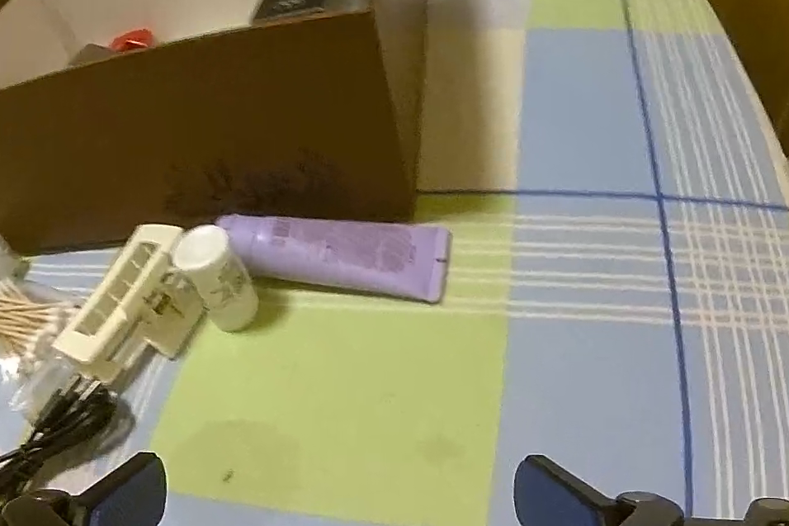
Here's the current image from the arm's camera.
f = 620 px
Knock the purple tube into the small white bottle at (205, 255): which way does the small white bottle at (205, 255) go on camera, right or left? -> Left.
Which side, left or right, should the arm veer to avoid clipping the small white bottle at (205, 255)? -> Right.
